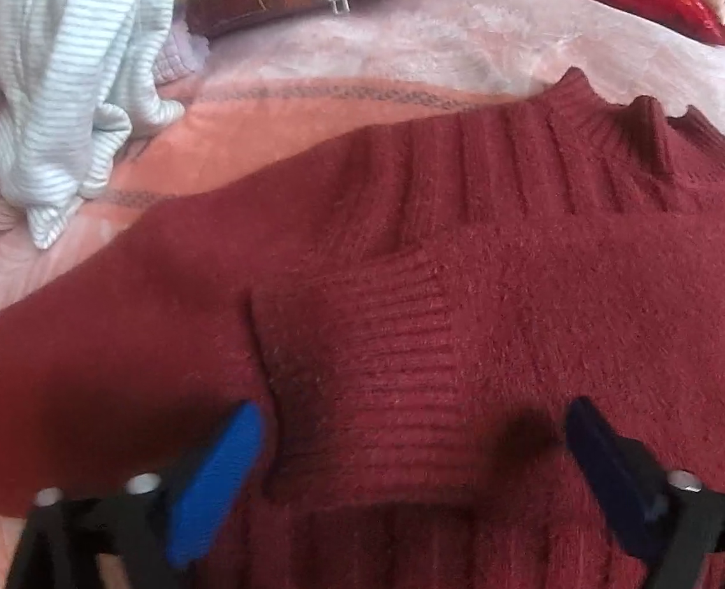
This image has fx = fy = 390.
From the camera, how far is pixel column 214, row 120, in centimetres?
23.8 cm

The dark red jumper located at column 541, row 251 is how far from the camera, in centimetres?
13.8 cm

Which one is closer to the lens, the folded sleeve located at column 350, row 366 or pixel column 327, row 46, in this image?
The folded sleeve located at column 350, row 366

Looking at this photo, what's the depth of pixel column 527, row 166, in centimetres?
16.0 cm

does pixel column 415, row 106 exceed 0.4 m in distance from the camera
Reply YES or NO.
NO

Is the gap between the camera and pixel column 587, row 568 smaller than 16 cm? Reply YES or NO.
YES

